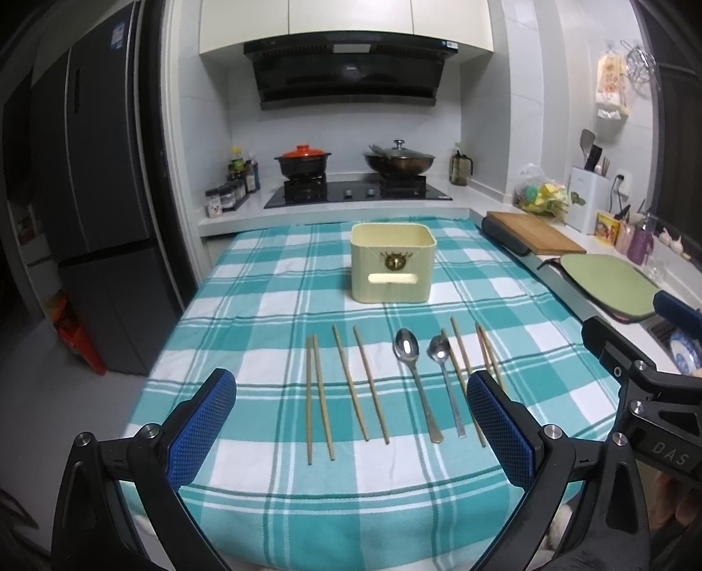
The actual distance between the spot at [318, 299] and the checked cloth located at [261, 310] is close to 12.0 cm.
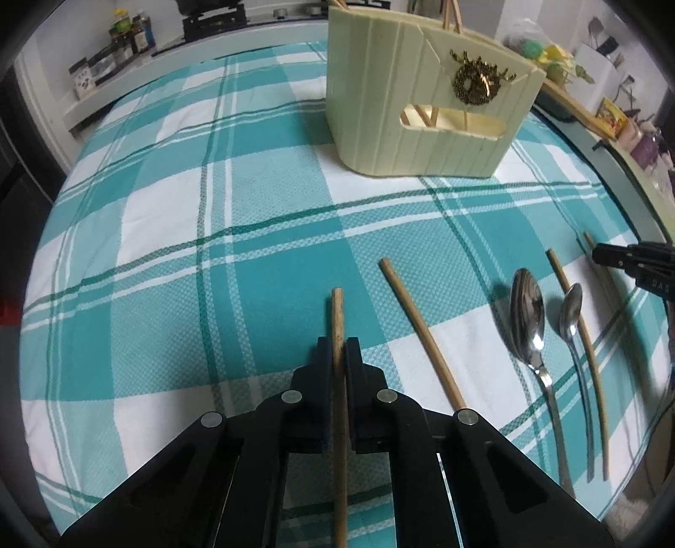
The actual distance between the cream utensil holder located at [422, 97] and the large spoon located at [527, 314] is close to 14.9 cm.
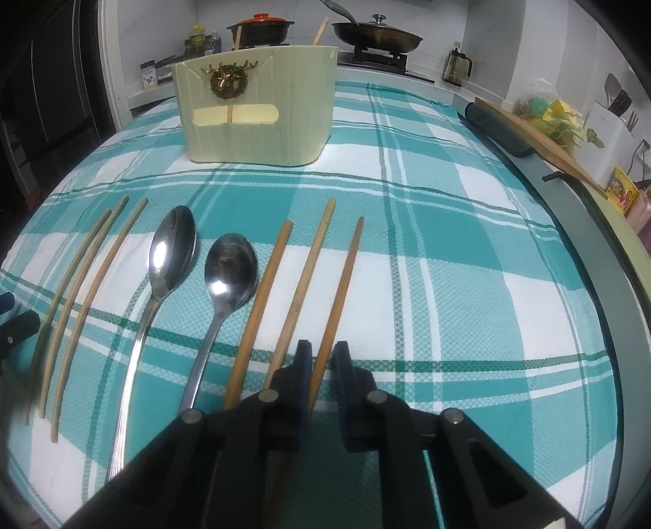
The actual distance between the teal checked tabletop located at [448, 285] and the pale green ribbed utensil holder located at [261, 122] is close to 21.0 cm.
